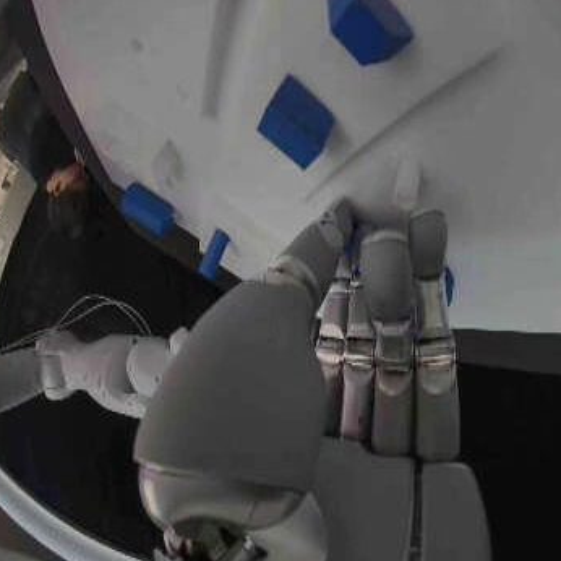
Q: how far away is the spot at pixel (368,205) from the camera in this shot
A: 4.2 in
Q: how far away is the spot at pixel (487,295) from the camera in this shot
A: 4.0 in
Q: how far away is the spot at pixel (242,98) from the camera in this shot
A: 3.4 in
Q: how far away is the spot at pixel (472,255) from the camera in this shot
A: 3.5 in
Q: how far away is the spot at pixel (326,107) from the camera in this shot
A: 2.7 in
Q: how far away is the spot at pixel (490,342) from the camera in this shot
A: 5.8 in
